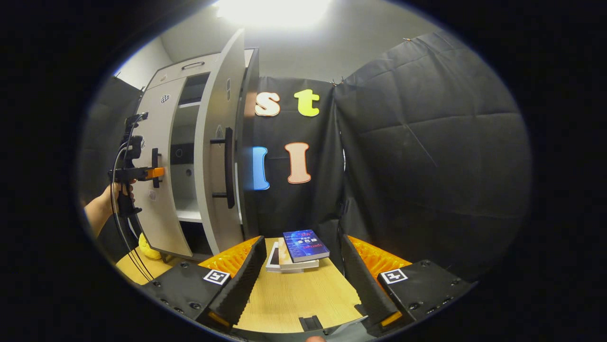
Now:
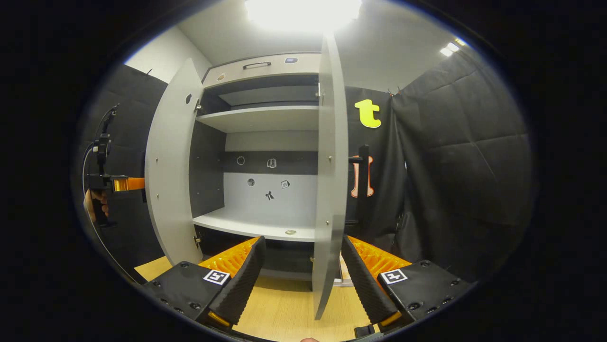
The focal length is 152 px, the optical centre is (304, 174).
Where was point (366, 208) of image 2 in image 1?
[306, 194]
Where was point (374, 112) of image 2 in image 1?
[314, 101]
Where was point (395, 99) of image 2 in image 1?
[337, 88]
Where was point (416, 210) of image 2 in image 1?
[356, 195]
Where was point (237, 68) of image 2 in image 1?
[177, 69]
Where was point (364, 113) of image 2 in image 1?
[303, 103]
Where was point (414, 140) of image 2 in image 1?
[350, 126]
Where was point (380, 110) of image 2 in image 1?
[320, 99]
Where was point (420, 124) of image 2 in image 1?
[357, 111]
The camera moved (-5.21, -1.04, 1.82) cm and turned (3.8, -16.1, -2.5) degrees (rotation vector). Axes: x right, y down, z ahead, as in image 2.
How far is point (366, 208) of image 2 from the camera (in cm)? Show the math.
Match in image 1: (306, 194)
Lens distortion: too large to triangulate
Depth: about 38.2 cm
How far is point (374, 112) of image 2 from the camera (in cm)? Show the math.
Match in image 1: (314, 101)
Lens distortion: too large to triangulate
Depth: about 36.9 cm
